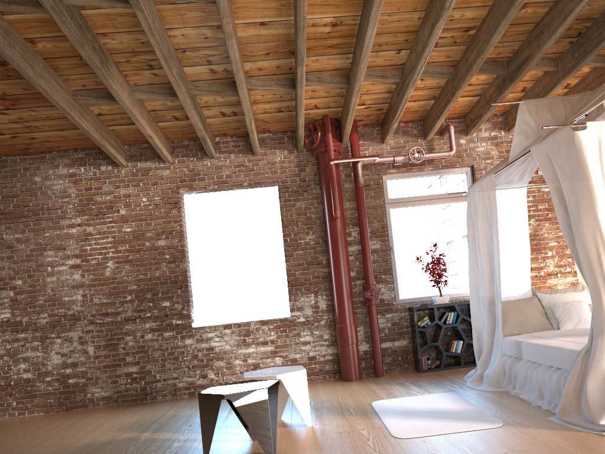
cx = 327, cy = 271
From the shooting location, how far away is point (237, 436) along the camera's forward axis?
4385 millimetres

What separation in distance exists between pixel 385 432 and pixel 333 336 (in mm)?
2954

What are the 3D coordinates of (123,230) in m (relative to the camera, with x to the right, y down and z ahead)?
(-2.69, -0.55, 6.83)

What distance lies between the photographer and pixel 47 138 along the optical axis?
21.0 ft

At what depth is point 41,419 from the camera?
6.26 meters

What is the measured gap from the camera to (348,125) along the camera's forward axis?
6308 millimetres

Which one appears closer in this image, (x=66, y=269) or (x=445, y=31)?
(x=445, y=31)

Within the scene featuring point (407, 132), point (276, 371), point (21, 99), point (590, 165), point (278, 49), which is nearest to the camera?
point (590, 165)

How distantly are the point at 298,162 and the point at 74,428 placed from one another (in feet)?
13.6

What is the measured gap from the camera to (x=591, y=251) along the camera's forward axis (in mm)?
3617

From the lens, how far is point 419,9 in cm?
456

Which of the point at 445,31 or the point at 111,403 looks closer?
the point at 445,31

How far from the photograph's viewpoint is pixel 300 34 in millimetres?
4274

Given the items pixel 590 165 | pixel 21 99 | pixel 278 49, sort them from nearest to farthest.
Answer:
pixel 590 165 → pixel 278 49 → pixel 21 99

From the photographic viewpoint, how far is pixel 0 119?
5.77 meters

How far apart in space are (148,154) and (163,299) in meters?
1.93

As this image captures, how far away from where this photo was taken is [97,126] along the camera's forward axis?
5.94 meters

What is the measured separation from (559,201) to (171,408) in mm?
4665

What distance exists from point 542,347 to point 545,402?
479mm

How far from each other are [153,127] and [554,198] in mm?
4470

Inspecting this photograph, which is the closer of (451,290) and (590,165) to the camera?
(590,165)

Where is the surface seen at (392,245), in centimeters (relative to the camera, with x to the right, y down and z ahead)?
(87, -36, 711)

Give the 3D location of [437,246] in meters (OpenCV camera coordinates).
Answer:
(1.50, -0.36, 7.18)
